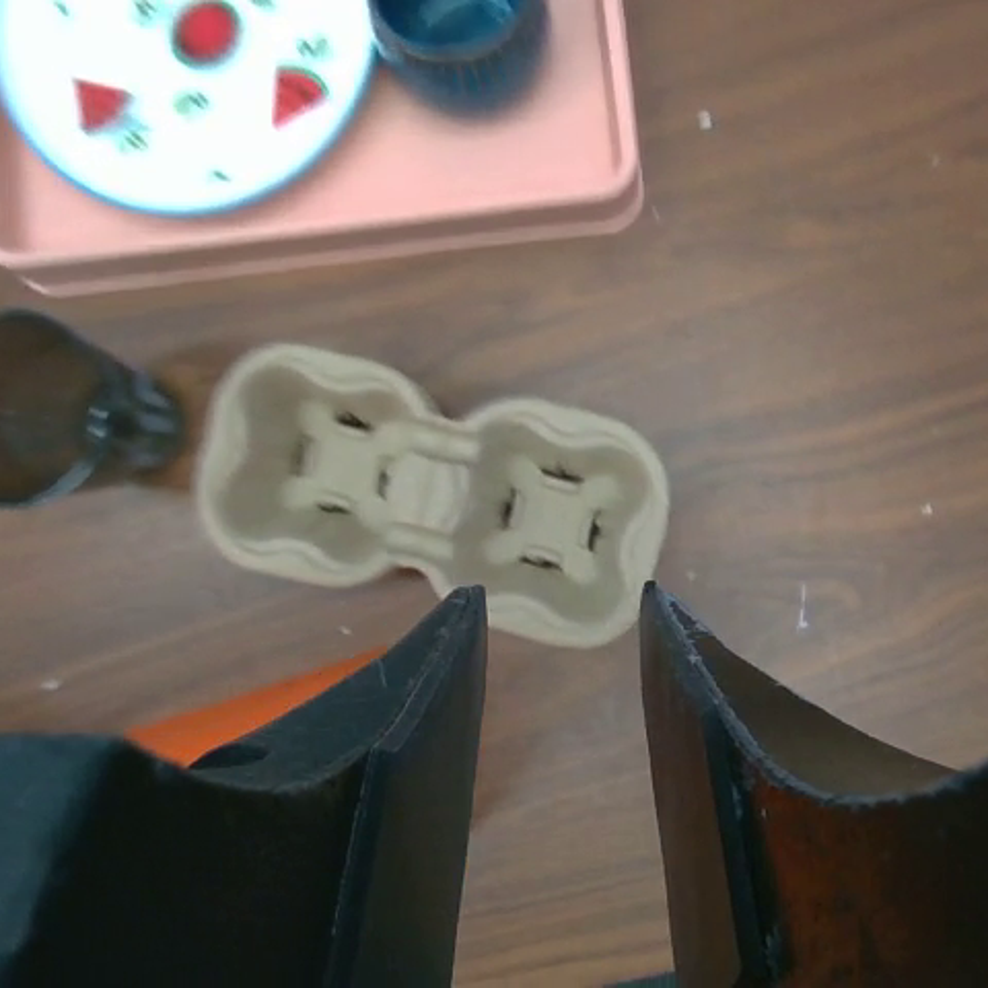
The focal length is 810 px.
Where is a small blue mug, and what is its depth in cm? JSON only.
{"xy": [466, 52], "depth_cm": 36.4}
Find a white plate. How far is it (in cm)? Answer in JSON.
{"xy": [161, 132], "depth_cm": 42.3}
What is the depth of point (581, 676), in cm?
43.5
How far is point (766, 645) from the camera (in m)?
0.430
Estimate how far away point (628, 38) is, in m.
0.438
